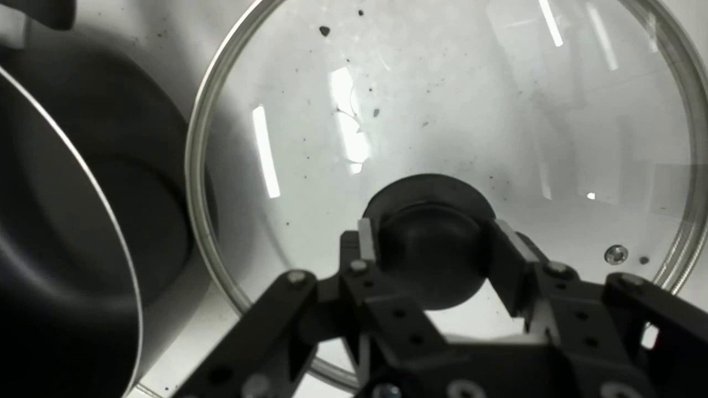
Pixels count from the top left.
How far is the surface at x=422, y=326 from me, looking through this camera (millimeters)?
94 millimeters.
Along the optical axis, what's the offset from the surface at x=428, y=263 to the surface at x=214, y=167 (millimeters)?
124 millimeters behind.
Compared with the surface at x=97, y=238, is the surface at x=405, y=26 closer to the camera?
Yes
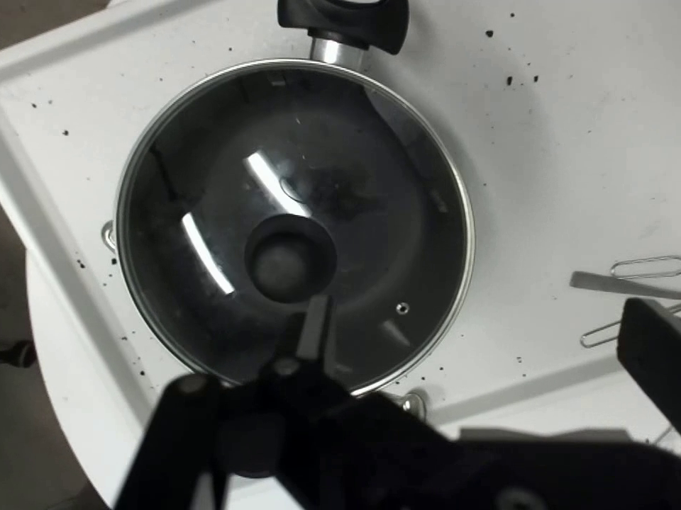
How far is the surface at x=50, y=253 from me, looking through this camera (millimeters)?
490 millimeters.
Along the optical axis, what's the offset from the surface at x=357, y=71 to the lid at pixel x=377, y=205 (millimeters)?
102 millimeters behind.
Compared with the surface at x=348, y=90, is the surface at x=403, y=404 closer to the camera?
No
